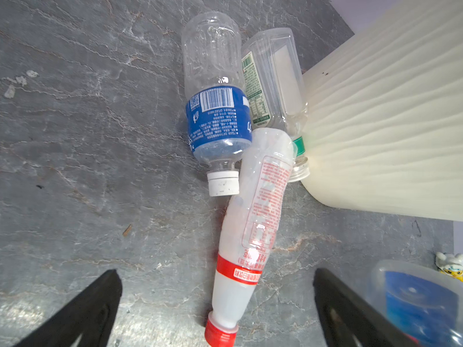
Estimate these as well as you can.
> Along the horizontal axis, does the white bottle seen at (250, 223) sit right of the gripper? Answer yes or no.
Yes
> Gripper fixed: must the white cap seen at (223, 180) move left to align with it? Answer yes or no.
Yes
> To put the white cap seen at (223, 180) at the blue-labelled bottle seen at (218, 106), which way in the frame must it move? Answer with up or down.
Up
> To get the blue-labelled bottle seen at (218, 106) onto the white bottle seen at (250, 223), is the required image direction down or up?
Down
